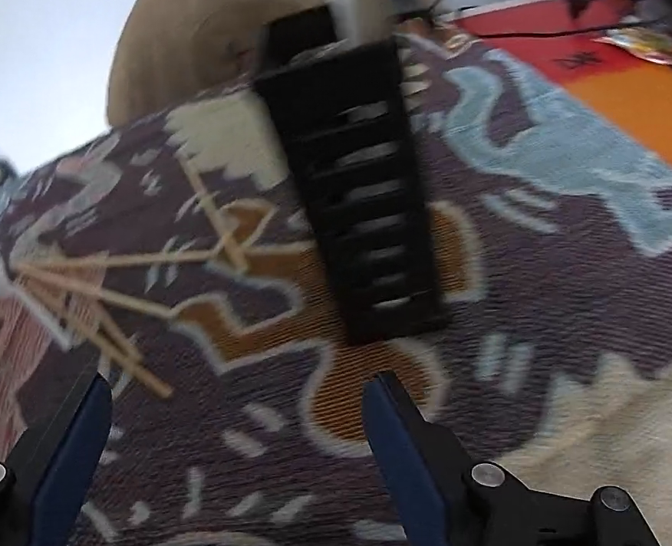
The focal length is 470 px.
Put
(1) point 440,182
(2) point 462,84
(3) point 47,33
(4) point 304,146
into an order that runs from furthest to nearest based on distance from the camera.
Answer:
(3) point 47,33, (2) point 462,84, (1) point 440,182, (4) point 304,146

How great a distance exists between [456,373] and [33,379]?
232 mm

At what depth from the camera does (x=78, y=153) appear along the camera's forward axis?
0.497 meters

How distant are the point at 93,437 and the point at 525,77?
362 mm

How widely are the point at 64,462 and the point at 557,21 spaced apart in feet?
1.817

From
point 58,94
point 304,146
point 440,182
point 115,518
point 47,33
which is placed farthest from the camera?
point 58,94

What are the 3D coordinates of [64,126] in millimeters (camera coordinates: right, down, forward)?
(-1061, -593, 1598)

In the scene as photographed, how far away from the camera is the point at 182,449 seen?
183 mm

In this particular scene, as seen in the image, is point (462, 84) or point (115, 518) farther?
point (462, 84)

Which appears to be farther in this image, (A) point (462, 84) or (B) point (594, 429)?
(A) point (462, 84)

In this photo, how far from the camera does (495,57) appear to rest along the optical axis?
35.7 centimetres

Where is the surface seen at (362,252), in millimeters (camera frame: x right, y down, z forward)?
(10, -7, 169)

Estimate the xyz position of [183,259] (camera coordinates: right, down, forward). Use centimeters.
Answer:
(-9.3, -0.8, 27.8)

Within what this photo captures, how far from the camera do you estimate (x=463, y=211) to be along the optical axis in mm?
245

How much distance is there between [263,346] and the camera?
21.5cm

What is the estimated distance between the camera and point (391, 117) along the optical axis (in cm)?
13.3

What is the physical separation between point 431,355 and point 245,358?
8.4 cm

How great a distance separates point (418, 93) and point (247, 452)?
11.58 inches

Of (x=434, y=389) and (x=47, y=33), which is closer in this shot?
(x=434, y=389)

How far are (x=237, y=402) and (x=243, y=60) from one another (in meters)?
0.619

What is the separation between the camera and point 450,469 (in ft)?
0.270

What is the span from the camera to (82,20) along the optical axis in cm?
134.9

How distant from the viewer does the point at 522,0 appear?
49.6 centimetres
